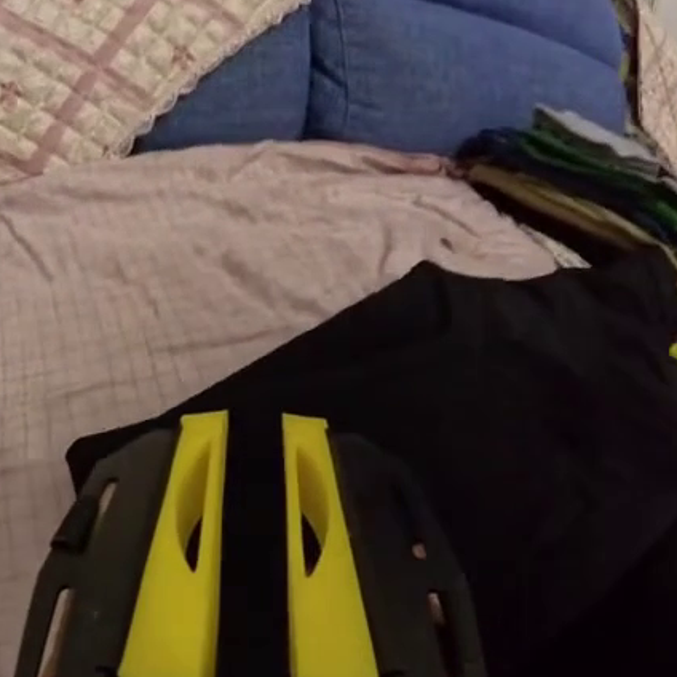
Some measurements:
Q1. Need to know the nearer one: the point at 567,494 or the point at 519,214. Reply in plain English.
A1. It's the point at 567,494.

Q2. which is nearer, the point at 47,364 or the point at 66,154
Reply in plain English.
A2. It looks like the point at 47,364 is nearer.

Q3. Find the distance between the point at 66,154 and the point at 516,586. Reply in plain English.
A3. ~86.5 cm

Q4. Is the point at 377,131 in excess of 51 cm from the lens?
A4. yes

Q5. What's farther from the viewpoint: the point at 118,308 or the point at 516,586? Reply in plain English.
A5. It would be the point at 118,308.

